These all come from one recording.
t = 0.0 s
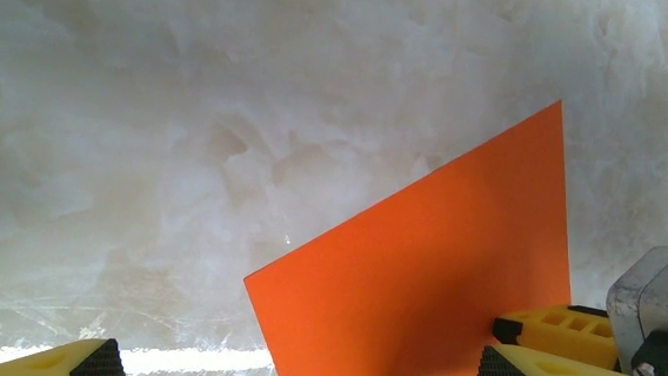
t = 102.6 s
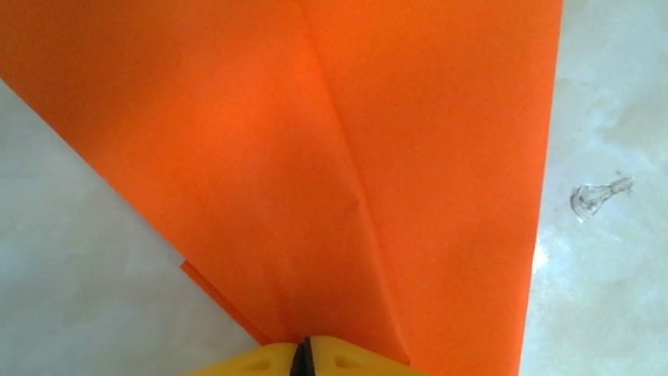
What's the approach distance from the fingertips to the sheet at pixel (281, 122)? Approx. 1.5 centimetres
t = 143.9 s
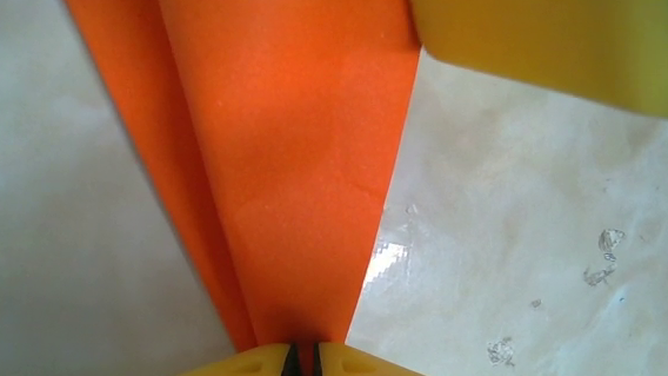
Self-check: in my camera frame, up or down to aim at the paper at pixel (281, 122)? Up
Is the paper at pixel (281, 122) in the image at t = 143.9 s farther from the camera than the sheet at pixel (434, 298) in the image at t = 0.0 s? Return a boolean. False
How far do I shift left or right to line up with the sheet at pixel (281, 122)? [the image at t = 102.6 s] 0.4 centimetres to the left
